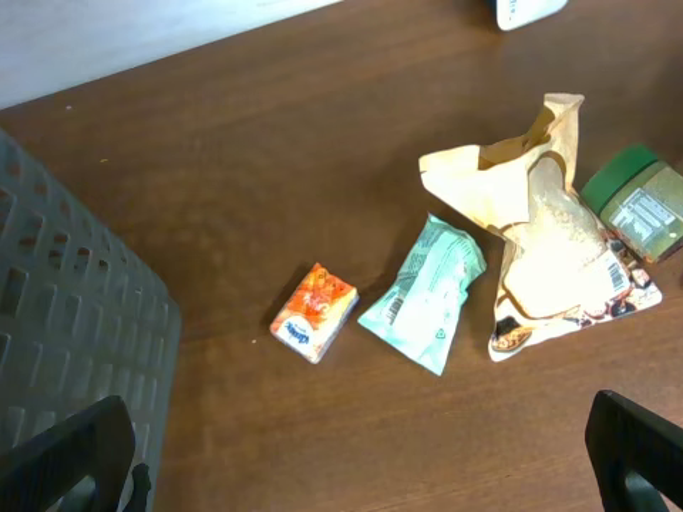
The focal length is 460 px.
The separation between the fingertips and the green lid measures 14.7 inches.
In the pointing direction, the distance still to close between the jaws and the jar located at (648, 204) is 10.6 inches.
From the hand's current position, the jar located at (648, 204) is to the right.
